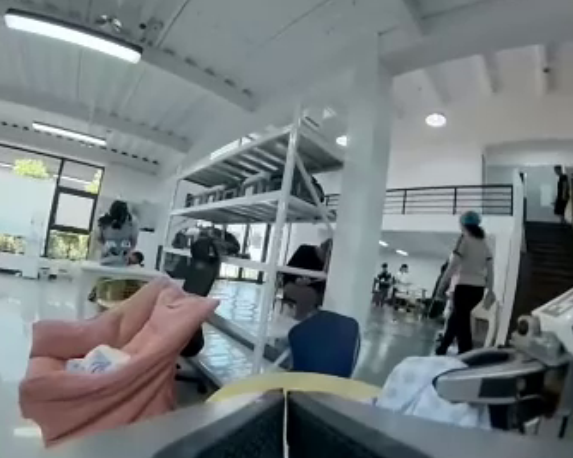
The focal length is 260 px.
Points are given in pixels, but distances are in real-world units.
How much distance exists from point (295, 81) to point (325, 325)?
2.312 metres

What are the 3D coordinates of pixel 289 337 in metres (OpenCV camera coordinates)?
(0.017, 0.634, 1.429)

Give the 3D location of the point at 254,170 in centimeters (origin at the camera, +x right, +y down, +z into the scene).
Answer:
(-28.5, -53.3, 233.1)

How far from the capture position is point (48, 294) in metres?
3.195

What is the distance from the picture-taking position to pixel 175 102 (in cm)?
316.6

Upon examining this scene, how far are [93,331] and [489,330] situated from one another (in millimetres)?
3685

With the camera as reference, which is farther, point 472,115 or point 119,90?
point 472,115

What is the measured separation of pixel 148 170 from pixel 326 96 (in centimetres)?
428.2

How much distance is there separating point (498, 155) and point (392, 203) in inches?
132.59

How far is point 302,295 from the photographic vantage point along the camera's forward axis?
234.5cm

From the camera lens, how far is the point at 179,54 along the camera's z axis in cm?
227.2

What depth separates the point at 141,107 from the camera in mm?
3315

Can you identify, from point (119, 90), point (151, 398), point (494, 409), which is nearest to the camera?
point (494, 409)

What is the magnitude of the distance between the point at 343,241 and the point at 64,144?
210.27 inches

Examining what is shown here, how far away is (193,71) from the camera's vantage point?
8.009ft

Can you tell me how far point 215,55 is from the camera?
2305mm

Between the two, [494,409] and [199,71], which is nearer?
[494,409]

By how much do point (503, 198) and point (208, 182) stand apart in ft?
22.814

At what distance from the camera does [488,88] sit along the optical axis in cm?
484.9

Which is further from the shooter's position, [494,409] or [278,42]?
[278,42]

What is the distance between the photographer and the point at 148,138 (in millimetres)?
3924

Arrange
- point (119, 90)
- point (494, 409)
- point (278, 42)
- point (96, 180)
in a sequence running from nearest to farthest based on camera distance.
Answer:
point (494, 409) → point (278, 42) → point (119, 90) → point (96, 180)

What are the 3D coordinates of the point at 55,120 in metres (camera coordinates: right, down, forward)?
(-3.967, -2.015, 3.492)
